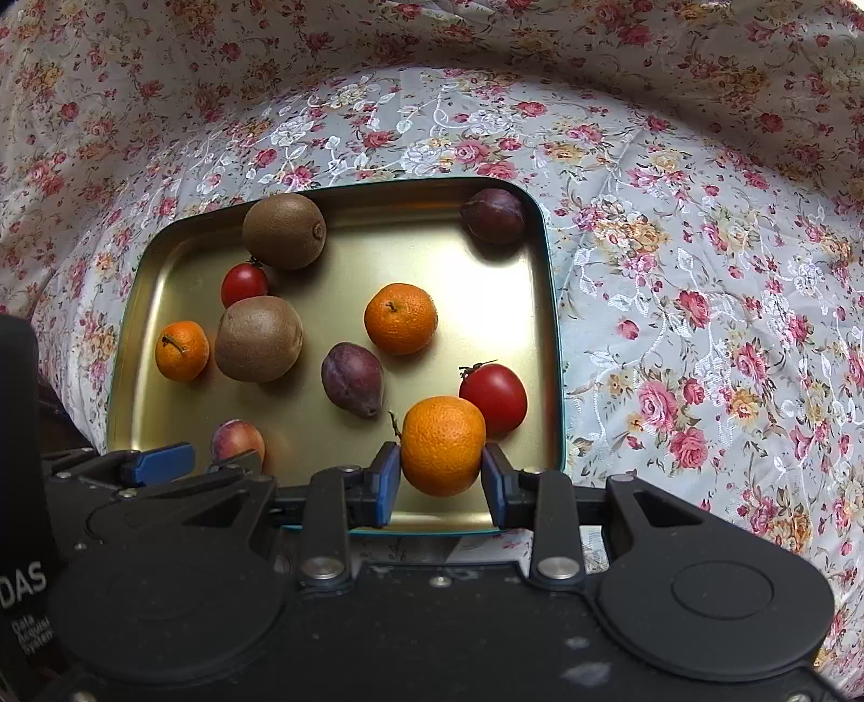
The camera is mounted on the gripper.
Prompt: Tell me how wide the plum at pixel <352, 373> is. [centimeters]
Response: 3.8 cm

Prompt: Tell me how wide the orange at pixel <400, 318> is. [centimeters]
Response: 4.0 cm

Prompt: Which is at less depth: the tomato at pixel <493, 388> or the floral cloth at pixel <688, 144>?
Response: the tomato

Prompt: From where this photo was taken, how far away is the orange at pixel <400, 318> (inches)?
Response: 8.7 in

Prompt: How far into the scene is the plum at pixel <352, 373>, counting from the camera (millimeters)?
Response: 212 mm

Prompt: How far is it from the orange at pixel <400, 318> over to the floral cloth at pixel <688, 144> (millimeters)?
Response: 304 mm

